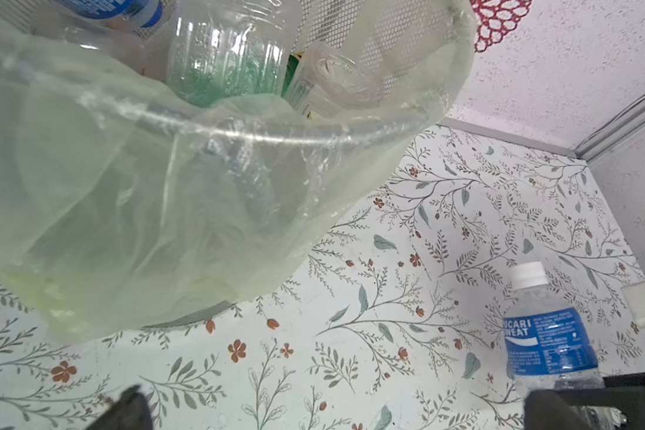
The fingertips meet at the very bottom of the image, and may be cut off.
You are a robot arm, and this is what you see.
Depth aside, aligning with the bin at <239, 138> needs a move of 3cm to the left and 5cm up.
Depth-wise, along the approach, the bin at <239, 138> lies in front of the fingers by 5cm.
